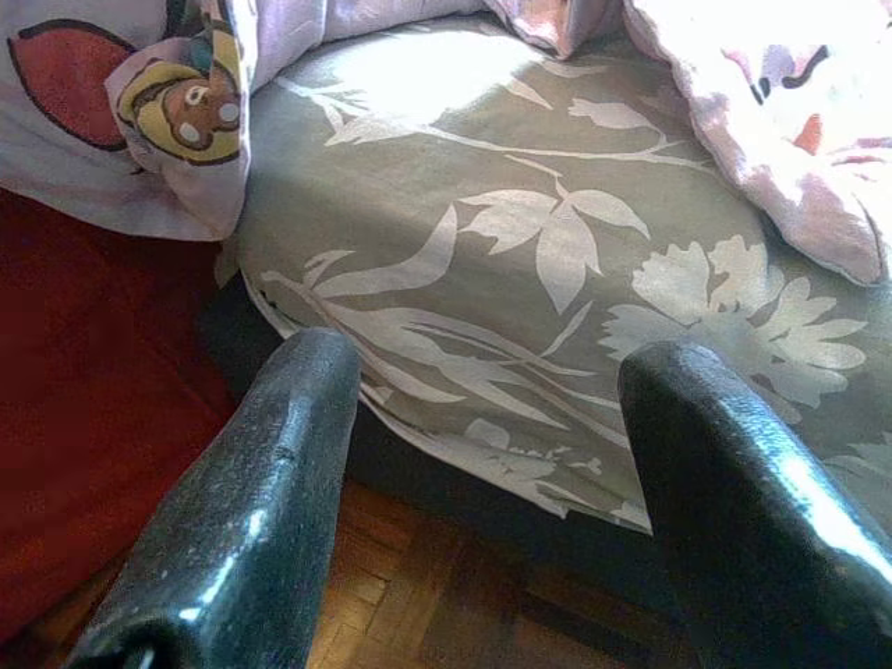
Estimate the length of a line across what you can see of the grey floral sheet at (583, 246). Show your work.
True size ≈ 30.9 cm
Edge pixels: (540, 505), (618, 40)
Apparent size = √((618 − 540)² + (505 − 40)²) = 471 px
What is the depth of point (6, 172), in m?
0.31
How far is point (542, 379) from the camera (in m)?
0.32
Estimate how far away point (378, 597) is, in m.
0.57
